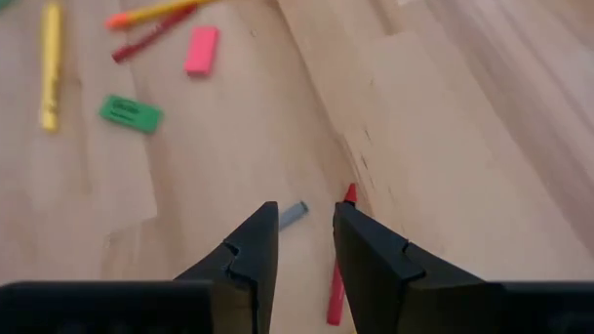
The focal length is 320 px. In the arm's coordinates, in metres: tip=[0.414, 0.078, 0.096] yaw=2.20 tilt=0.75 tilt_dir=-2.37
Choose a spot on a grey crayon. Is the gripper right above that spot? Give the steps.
Grey crayon: pixel (294, 214)
Spot straight below the gripper: (316, 249)
Error right in the picture ≈ -0.014 m
Error up in the picture ≈ 0.023 m
Picture right, in the arm's axes = (cos(yaw), sin(yaw)) = (cos(2.20), sin(2.20)) = (-0.589, 0.808)
Picture up, in the arm's axes = (-sin(yaw), cos(yaw)) = (-0.808, -0.589)
Move = error right · picture right + error up · picture up = -0.014 · (-0.589, 0.808) + 0.023 · (-0.808, -0.589) = (-0.010, -0.025) m
Goal = tip + move = (0.414, 0.078) + (-0.010, -0.025) = (0.404, 0.053) m
Distance to move = √((-0.010)² + (-0.025)²) = 0.027 m
Lined up (within 0.02 m)? 0.027 ≥ 0.02, so no
